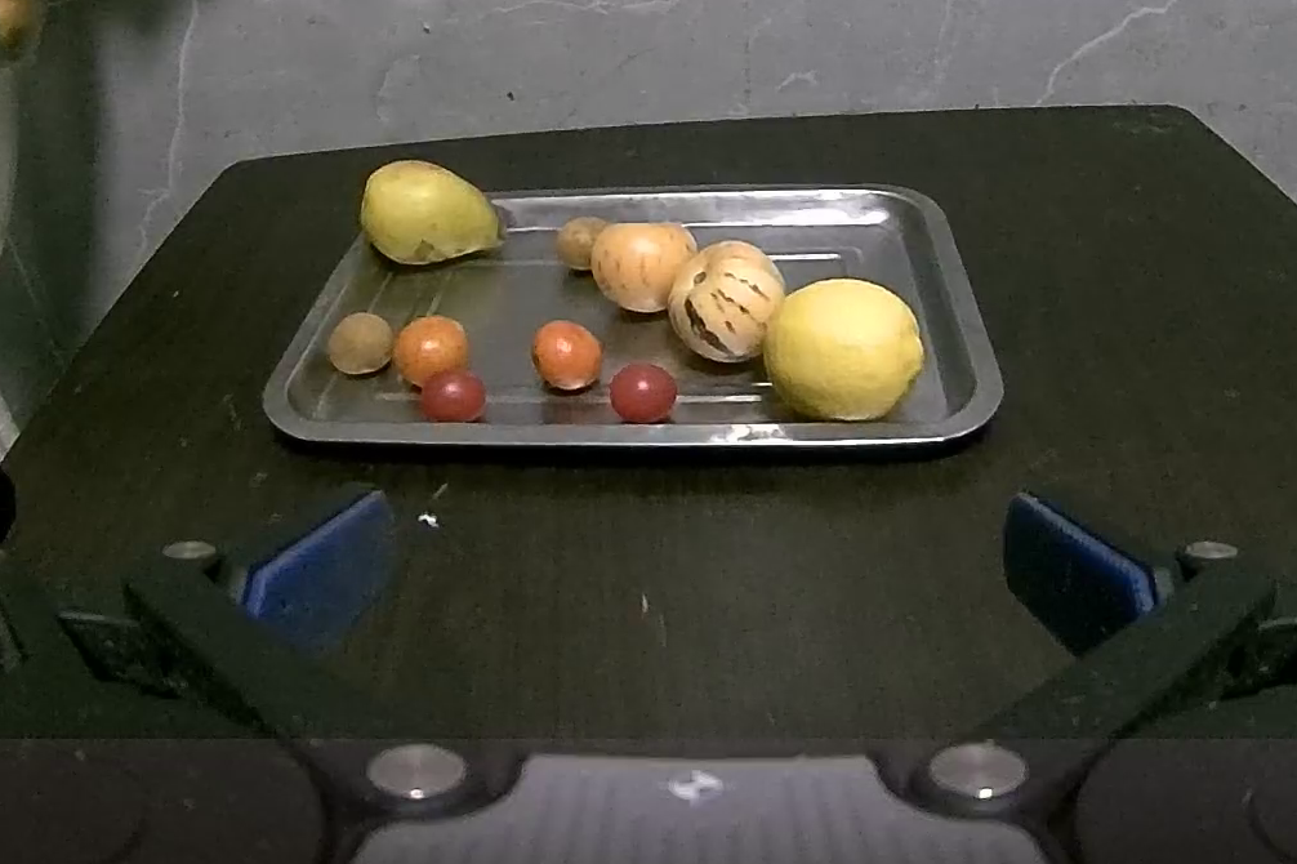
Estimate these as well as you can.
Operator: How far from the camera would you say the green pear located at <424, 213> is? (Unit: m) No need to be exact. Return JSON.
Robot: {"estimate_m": 0.44}
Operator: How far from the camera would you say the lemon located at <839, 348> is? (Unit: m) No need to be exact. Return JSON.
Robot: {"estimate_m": 0.33}
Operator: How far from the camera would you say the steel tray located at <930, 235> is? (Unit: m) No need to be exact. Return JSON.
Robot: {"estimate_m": 0.43}
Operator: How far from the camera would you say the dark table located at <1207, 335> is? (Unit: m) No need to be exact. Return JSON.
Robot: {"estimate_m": 0.39}
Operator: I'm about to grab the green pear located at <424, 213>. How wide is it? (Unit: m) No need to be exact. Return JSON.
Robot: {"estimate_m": 0.07}
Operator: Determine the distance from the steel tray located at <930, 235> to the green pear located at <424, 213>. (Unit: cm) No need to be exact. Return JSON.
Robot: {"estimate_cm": 23}
